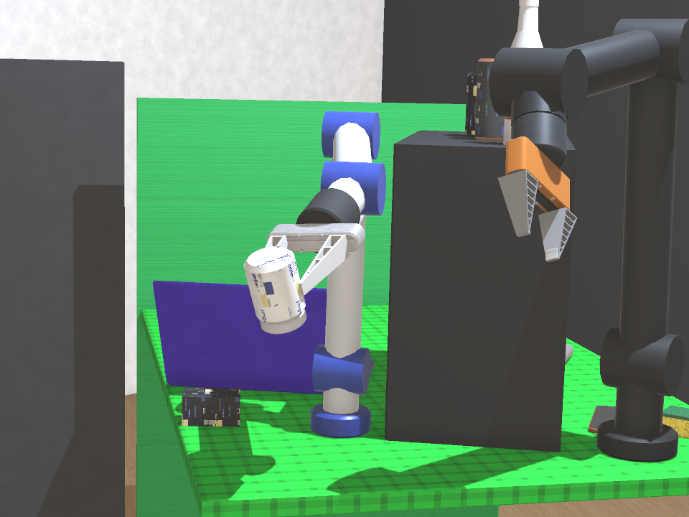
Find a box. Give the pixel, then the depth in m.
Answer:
[211,407], 2.014 m

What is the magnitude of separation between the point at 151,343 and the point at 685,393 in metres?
3.440

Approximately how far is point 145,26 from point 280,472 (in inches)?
154.41

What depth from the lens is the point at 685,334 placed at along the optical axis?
543.3 centimetres

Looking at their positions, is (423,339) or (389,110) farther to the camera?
(389,110)

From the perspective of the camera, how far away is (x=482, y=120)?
2.059 meters

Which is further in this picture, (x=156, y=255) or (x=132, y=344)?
(x=132, y=344)

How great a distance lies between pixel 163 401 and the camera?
9.877ft

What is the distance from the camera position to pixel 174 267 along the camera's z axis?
296.6cm

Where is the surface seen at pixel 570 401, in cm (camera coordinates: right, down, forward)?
(40.4, 25.5, 223.4)

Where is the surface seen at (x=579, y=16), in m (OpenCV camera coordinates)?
(1.067, -1.099, 5.660)

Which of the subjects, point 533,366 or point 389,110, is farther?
point 389,110

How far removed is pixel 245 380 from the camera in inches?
88.24

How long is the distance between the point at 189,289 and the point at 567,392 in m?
0.720

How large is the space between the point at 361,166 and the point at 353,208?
0.091 meters

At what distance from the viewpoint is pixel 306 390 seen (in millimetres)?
2236

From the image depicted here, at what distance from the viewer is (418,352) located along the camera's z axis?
1939 millimetres

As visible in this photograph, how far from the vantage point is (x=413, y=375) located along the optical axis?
6.384ft
